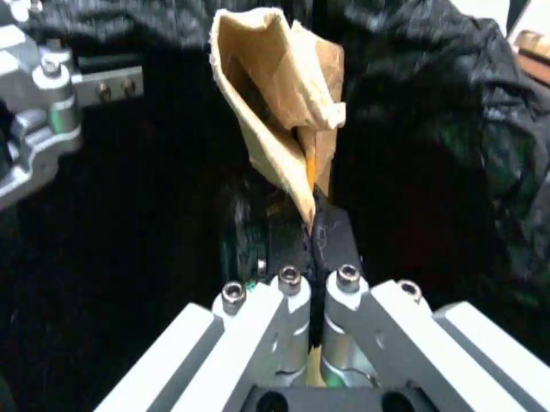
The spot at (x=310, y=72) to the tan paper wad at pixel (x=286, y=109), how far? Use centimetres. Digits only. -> 1.4
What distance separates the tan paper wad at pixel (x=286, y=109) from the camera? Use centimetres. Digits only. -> 10.9
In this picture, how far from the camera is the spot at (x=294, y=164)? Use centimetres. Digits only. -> 11.2
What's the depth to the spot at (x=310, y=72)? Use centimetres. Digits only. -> 10.0
